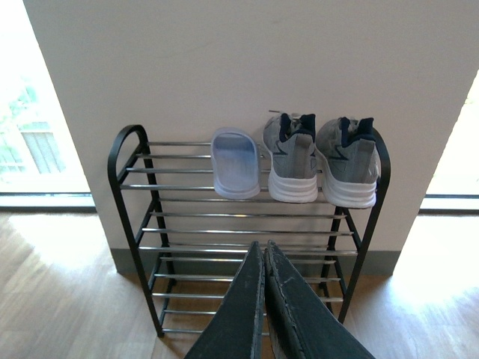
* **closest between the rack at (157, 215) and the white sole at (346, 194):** the white sole
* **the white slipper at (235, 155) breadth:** 8.6 cm
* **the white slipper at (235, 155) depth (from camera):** 59.2 cm
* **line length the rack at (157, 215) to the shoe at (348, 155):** 47.2 cm
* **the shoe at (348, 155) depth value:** 43.7 cm
